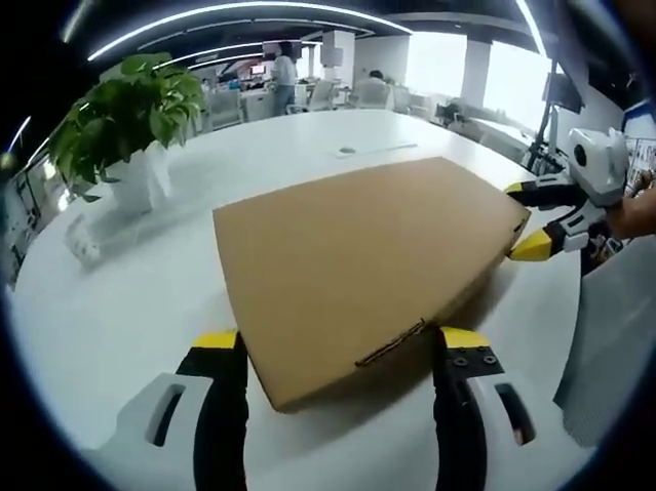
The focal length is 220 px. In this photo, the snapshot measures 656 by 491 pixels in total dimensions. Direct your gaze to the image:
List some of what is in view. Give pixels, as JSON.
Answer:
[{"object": "white table", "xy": [122, 297]}, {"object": "potted plant", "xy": [127, 118]}]

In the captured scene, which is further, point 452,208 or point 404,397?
point 452,208

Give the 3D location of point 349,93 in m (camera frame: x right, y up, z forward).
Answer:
(0.348, 2.611, 3.084)

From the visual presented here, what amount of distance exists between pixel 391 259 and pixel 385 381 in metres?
0.11

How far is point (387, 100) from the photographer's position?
2.46 m

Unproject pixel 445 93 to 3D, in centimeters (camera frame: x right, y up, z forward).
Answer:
(262.7, 343.3, 351.1)

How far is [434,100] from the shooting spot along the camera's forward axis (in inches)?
144.55

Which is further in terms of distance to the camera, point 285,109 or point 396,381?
point 285,109

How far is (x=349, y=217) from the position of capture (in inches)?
5.97

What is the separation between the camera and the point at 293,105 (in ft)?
8.14

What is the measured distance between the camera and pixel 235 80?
4395 millimetres

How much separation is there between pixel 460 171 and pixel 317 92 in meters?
2.90

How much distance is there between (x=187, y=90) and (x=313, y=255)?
1.549ft

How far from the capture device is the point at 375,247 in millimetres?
132

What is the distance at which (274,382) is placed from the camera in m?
0.08

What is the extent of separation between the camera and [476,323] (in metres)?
0.18

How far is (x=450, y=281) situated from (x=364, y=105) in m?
3.09

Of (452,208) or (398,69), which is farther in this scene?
(398,69)
